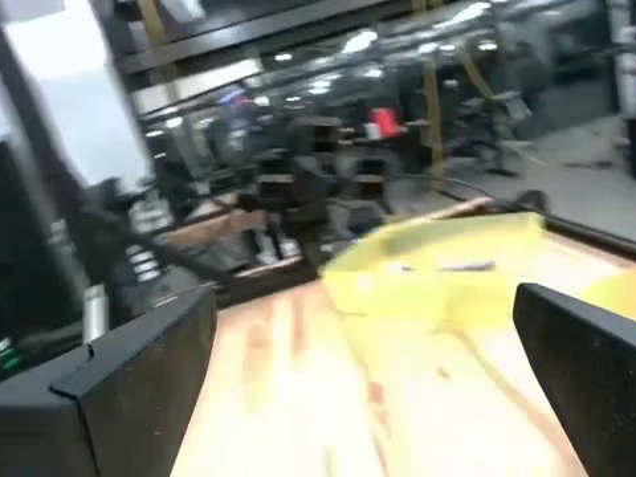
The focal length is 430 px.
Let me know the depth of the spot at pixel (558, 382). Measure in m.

about 0.089 metres

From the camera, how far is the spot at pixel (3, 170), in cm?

about 338.7 centimetres

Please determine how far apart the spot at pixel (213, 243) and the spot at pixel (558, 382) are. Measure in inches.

about 70.9 inches

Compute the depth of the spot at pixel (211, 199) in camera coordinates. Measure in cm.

about 226.3 centimetres

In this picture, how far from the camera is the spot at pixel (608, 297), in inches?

about 15.2 inches

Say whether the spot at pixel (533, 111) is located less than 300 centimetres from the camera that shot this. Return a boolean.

false

